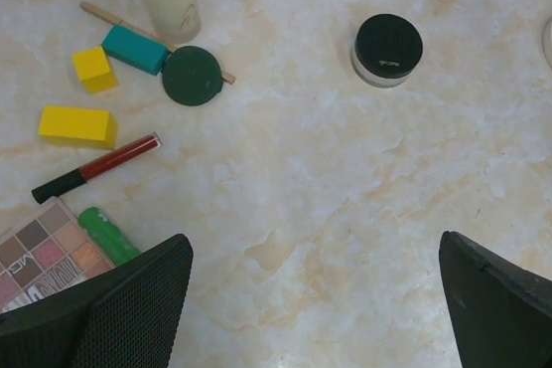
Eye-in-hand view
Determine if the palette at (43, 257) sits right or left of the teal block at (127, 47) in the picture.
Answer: left
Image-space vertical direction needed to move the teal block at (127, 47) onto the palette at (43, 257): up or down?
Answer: down
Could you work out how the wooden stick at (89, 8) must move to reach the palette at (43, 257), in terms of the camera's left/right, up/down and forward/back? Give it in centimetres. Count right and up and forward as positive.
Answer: (-0.3, -21.3, -6.0)
